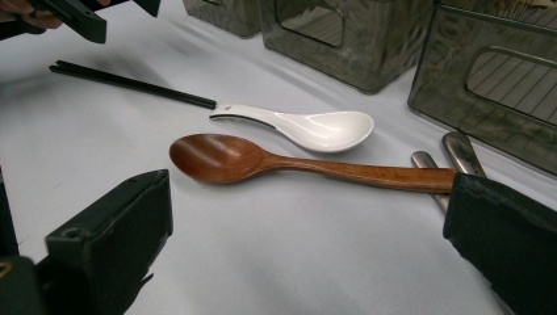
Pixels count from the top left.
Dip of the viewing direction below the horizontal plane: 47 degrees
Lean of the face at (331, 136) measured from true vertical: 79 degrees
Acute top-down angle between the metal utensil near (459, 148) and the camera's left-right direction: 89 degrees
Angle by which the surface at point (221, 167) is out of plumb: 71 degrees
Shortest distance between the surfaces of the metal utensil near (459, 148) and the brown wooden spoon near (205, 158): 1 centimeter
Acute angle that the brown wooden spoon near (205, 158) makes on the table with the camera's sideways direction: 7 degrees
